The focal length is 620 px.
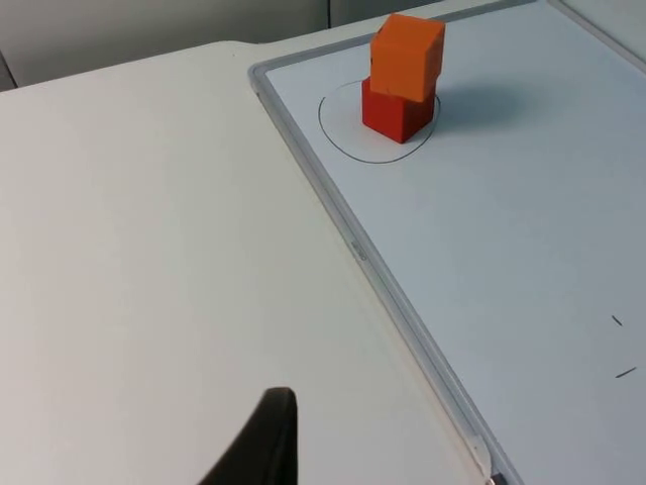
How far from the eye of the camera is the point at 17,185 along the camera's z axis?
1.905 feet

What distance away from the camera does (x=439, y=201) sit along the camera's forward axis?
537mm

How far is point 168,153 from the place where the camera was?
60.3cm

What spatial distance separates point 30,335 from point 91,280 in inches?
2.41

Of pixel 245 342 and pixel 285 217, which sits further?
pixel 285 217

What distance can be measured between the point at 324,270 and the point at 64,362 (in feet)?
0.669

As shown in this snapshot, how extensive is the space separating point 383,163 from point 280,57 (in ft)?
0.697

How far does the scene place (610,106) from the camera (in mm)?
616

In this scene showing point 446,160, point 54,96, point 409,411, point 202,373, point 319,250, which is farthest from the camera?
point 54,96

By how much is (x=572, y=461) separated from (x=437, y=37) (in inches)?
13.52

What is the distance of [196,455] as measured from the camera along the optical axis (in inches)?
15.80

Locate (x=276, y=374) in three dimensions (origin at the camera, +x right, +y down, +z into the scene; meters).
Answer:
(-0.035, 0.085, 0.437)

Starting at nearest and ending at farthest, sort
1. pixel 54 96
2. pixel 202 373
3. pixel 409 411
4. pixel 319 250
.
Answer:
pixel 409 411 → pixel 202 373 → pixel 319 250 → pixel 54 96

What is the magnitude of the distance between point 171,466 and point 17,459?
0.101 metres

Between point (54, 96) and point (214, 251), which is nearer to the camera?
point (214, 251)

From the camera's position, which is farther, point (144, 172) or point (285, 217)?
point (144, 172)

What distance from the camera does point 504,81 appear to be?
0.650 metres

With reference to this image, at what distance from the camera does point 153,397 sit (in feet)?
1.410

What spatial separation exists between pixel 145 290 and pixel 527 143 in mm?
367

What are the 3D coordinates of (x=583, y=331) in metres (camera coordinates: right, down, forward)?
(0.183, 0.056, 0.444)

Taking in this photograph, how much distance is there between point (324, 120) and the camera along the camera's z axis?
62.0cm

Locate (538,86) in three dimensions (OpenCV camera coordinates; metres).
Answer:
(0.218, -0.172, 0.641)

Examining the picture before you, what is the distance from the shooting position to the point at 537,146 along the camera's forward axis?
57.9cm
